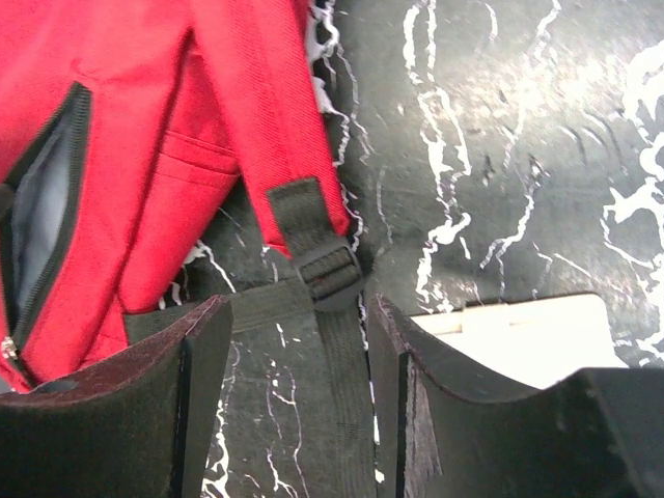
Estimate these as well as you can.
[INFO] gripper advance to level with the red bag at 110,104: 0.097 metres
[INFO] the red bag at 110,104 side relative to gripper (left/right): Left
